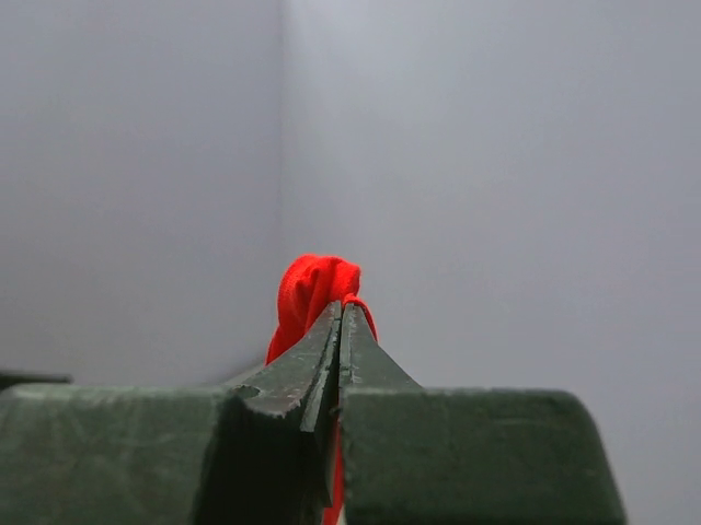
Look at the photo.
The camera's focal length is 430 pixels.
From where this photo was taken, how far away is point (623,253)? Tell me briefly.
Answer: Maybe 49.2 cm.
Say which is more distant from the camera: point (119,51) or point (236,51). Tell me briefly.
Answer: Farther: point (236,51)
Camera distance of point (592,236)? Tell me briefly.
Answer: Approximately 51.3 cm.
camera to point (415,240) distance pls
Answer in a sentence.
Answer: The camera is 71.3 cm from point (415,240).
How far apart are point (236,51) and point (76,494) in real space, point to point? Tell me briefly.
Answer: Close to 85.6 cm.
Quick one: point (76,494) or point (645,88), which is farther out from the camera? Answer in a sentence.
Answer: Point (645,88) lies farther out.
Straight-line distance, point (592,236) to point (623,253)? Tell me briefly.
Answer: About 3.9 cm apart.
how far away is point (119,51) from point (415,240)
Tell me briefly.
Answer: Straight line: 53.6 cm.
